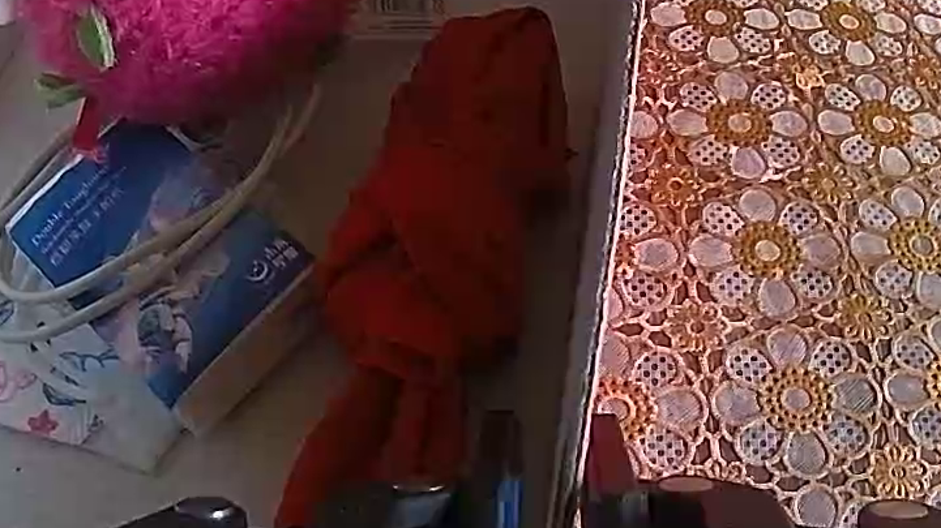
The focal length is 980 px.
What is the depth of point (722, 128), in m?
0.29
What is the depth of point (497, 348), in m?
0.21
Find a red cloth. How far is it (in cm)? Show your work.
Pixel: (420, 271)
Edge pixels: (330, 242), (522, 302)
Size in the image = √((522 − 330)² + (302 − 242)²) = 201 px
Actual size ≈ 4.5 cm
Distance from the camera = focal length × actual size ÷ size in the image = 980 × 4.5 ÷ 201 = 21.9 cm
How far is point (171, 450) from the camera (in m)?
0.22
